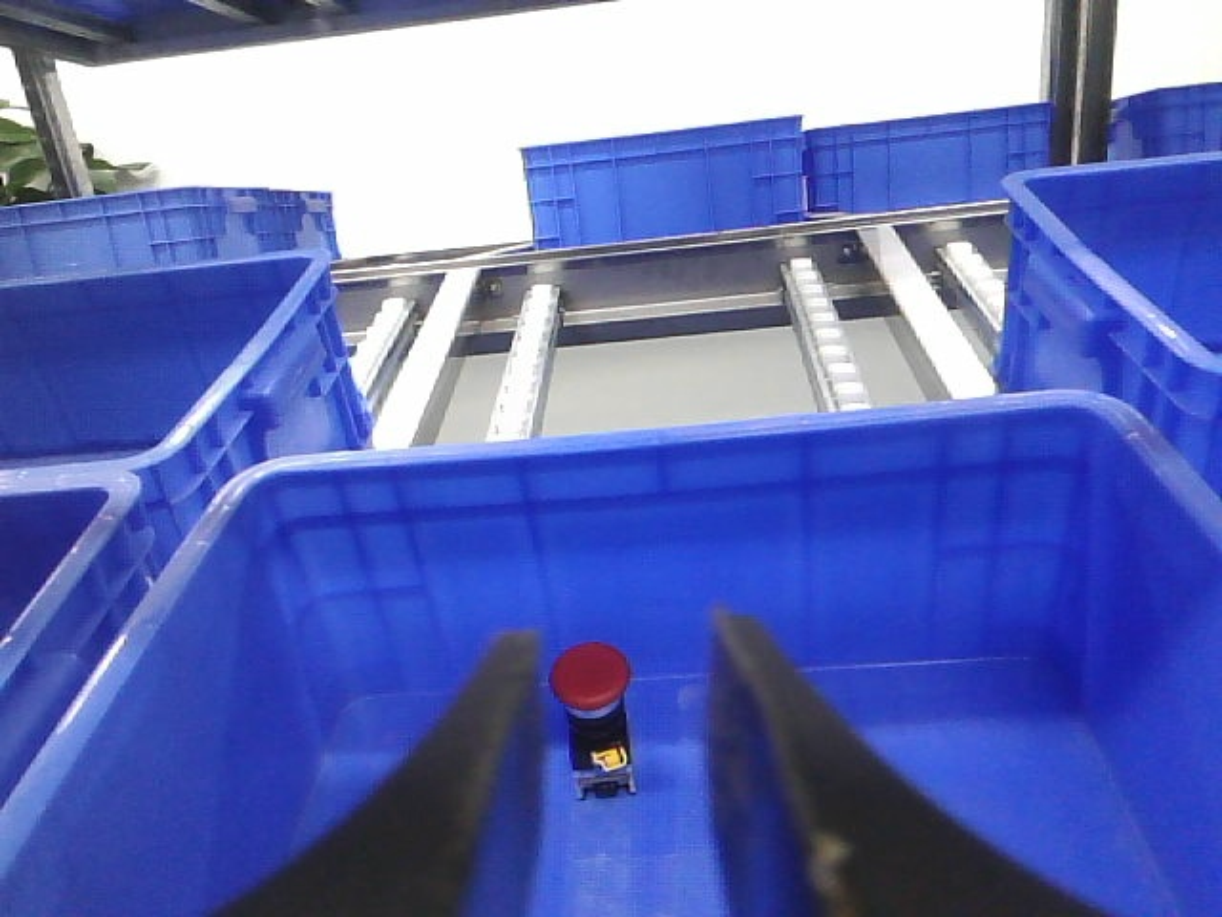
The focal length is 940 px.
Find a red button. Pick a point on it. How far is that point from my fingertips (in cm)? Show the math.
Where the fingertips would meet: at (629, 694), depth: about 11.7 cm
Red button: at (592, 673), depth: about 44.6 cm
Ahead = object depth - fingertip depth = 44.6 - 11.7 = 32.9 cm
Right of the fingertips: about -0.9 cm
Down from the fingertips: about 8.0 cm
Total distance = sqrt(ahead^2 + right^2 + down^2) = sqrt(32.9^2 + (-0.9)^2 + 8.0^2) = 33.9 cm
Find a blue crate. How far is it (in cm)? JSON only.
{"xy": [875, 167], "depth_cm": 181.4}
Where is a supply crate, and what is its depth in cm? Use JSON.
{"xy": [1114, 314], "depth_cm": 54.2}
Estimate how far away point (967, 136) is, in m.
1.79
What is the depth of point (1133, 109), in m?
1.74
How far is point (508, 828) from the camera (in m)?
0.09
